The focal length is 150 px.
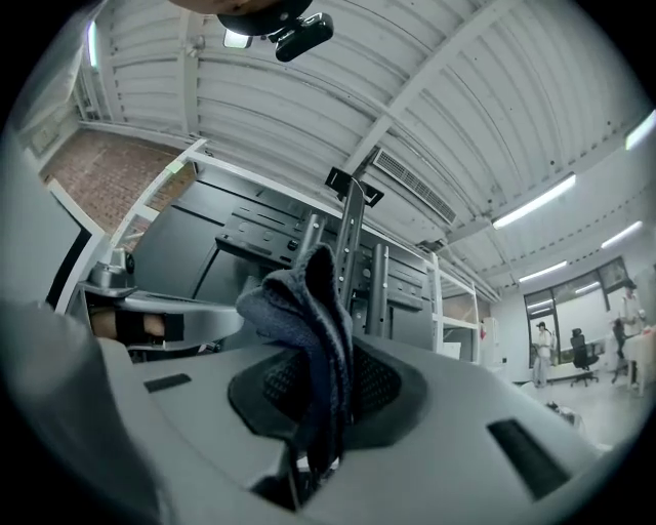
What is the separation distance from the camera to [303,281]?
0.077 meters

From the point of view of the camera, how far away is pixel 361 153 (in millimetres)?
1275

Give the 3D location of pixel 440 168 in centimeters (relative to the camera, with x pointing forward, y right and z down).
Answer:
(132.0, 116.3, -98.6)

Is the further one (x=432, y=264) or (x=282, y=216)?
(x=432, y=264)

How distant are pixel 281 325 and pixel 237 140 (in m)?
2.326

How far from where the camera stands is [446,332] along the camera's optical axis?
1561 mm

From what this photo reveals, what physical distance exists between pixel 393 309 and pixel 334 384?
1.738ft

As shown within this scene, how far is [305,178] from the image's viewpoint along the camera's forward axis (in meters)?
1.852

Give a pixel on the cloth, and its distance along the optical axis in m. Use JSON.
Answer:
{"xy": [309, 319], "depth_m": 0.077}

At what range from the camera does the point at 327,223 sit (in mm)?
606

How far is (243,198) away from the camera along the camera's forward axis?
1.612ft

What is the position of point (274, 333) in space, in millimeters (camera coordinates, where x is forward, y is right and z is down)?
(83, -34, 43)

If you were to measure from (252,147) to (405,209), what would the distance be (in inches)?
77.34

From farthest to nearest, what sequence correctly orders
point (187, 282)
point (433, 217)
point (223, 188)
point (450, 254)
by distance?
point (450, 254) > point (433, 217) > point (223, 188) > point (187, 282)

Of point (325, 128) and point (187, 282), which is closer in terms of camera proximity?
point (187, 282)

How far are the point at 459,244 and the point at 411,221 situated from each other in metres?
1.118

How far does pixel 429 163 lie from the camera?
1.312 m

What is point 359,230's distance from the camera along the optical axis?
1.637 ft
